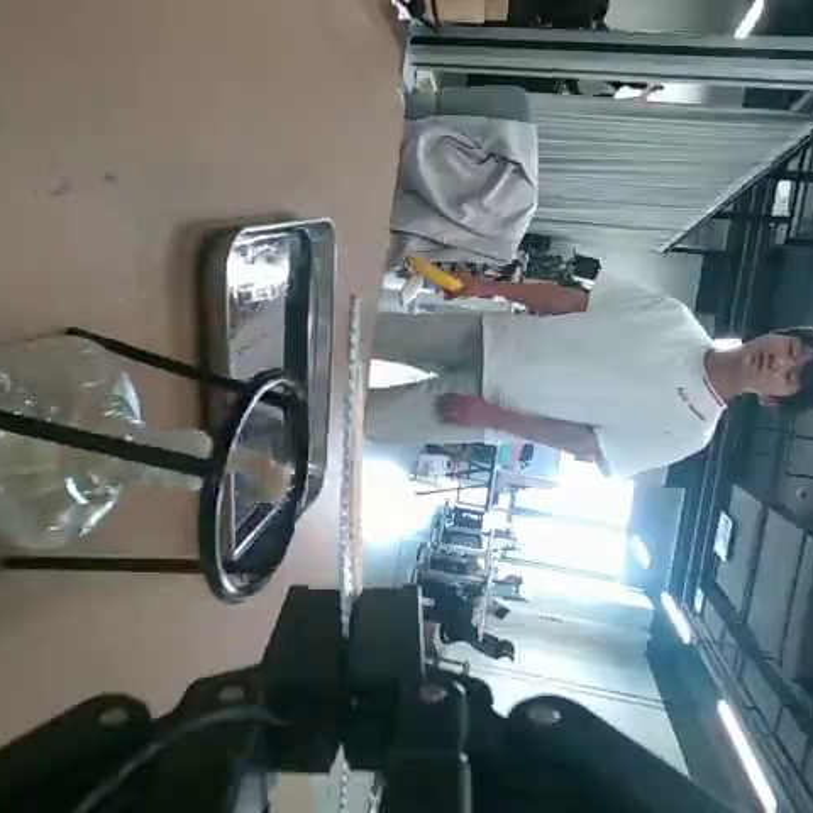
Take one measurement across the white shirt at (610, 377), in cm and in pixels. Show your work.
Real span: about 52.1 cm
Edge pixels: (516, 411), (709, 343)
Apparent span = sqrt((709 - 516)^2 + (411 - 343)^2) = 205 px
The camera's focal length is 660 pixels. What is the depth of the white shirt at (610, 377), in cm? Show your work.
Distance from the camera = focal length * real span / apparent span = 660 * 52.1 / 205 = 167.7 cm
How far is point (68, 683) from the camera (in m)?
0.333
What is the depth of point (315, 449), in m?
0.646
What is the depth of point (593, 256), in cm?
620.2
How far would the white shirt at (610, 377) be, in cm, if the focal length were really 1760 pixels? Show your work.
Distance from the camera = focal length * real span / apparent span = 1760 * 52.1 / 205 = 447.3 cm
